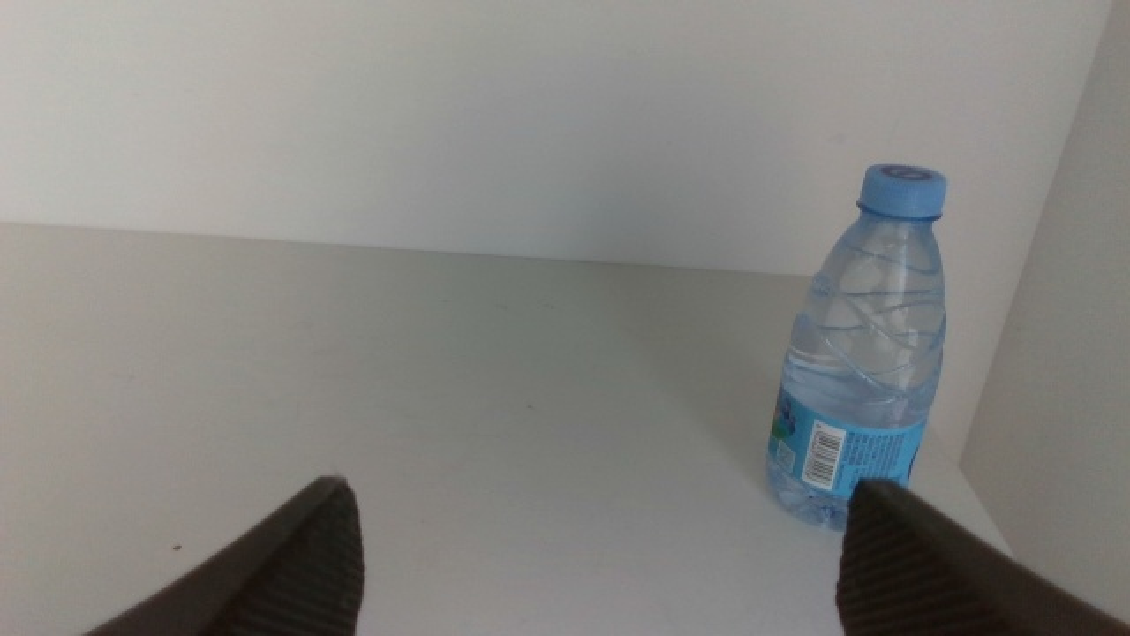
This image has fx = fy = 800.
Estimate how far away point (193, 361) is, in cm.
47.4
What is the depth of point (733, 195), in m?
0.621
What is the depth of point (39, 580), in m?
0.321
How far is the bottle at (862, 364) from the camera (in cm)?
35.6
